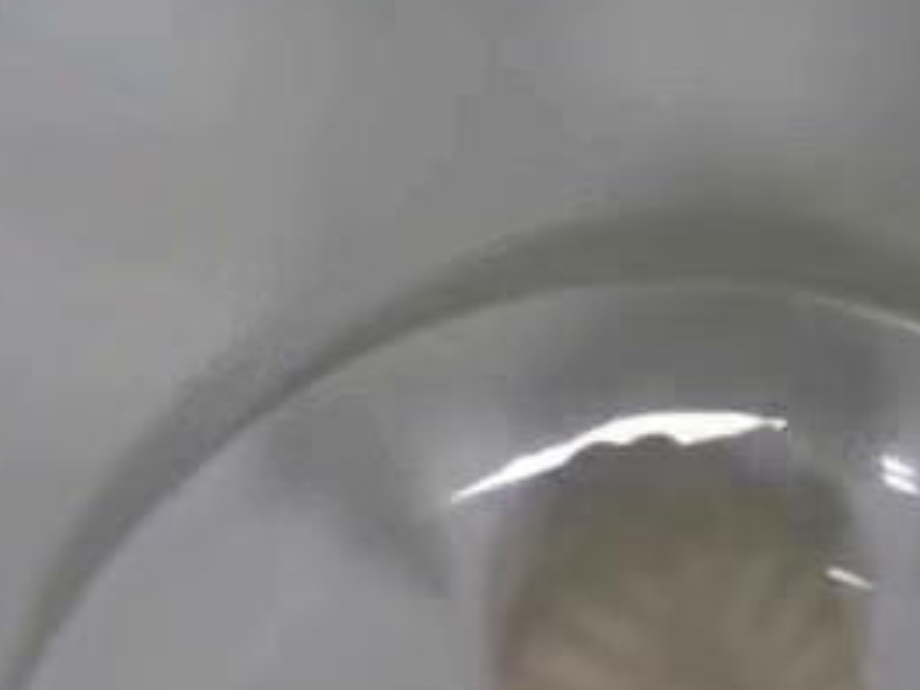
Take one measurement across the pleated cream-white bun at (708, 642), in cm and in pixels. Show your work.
Real span: about 8.3 cm
Edge pixels: (499, 633), (866, 650)
Span in the image = sqrt((866 - 499)^2 + (650 - 633)^2) = 367 px
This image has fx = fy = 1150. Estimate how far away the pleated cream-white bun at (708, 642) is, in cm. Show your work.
Distance from the camera = focal length * real span / span in the image = 1150 * 8.3 / 367 = 26.0 cm
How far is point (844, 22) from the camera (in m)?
0.266
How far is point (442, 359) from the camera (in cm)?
24.2
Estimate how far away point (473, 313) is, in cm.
24.4
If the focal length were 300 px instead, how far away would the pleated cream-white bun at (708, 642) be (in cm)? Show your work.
Distance from the camera = focal length * real span / span in the image = 300 * 8.3 / 367 = 6.8 cm
